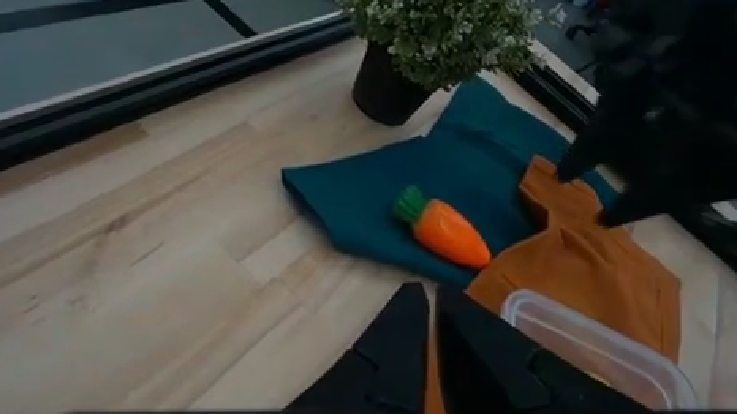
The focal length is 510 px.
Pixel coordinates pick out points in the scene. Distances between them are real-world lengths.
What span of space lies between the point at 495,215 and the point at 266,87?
0.245 metres

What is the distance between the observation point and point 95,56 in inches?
65.31

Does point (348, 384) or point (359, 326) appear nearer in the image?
point (348, 384)

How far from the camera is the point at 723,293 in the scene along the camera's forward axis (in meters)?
0.609

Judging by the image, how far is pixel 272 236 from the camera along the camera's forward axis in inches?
14.56

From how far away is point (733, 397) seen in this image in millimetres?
489

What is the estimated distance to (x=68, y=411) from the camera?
0.250 metres

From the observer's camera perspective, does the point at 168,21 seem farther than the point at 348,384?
Yes

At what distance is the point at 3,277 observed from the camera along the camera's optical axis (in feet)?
0.906

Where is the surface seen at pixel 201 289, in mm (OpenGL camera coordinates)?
(-104, -52, -321)

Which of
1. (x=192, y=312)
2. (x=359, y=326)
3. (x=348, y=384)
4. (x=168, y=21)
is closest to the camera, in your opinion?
(x=348, y=384)

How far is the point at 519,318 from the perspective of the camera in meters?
0.344

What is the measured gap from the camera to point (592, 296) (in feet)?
1.532

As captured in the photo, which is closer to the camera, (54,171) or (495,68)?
(54,171)

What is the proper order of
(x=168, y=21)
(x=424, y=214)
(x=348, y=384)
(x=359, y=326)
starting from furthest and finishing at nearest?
1. (x=168, y=21)
2. (x=424, y=214)
3. (x=359, y=326)
4. (x=348, y=384)

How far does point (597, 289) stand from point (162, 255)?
1.240 ft

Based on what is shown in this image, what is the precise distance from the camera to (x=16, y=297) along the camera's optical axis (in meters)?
0.272

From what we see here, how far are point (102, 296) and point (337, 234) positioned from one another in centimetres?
15.6

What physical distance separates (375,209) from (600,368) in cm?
20.9

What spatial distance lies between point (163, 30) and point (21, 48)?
471 millimetres

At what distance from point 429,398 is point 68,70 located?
1646 millimetres

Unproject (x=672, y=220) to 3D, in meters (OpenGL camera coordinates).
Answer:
(0.408, -0.018, -0.669)

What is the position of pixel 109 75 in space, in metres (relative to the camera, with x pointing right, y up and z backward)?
(-0.810, 0.413, -1.638)
